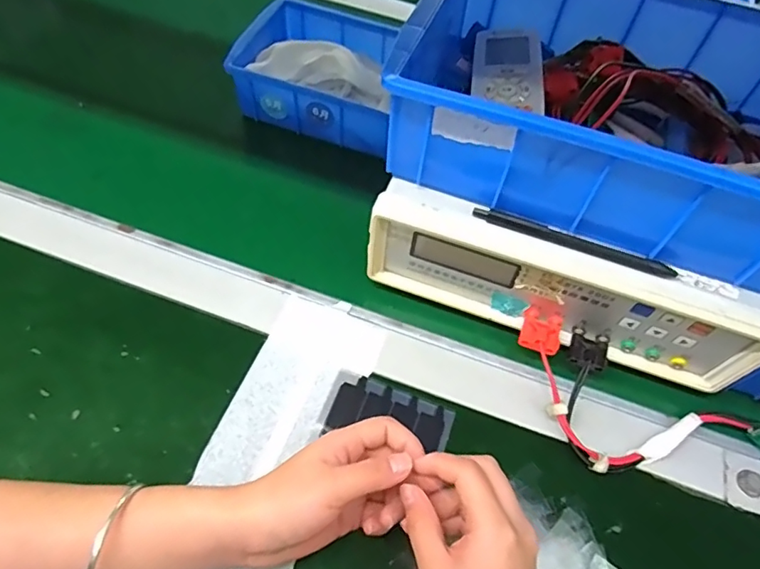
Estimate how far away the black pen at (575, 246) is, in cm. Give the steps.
Opposite edges: (473, 210), (678, 276)
Physical size across the line of sight ≈ 14.6 cm
Apparent size = √((678 - 473)² + (276 - 210)²) = 215 px
Focal length ≈ 520 px
Distance = focal length · physical size / apparent size = 520 · 14.6 / 215 = 35.3 cm
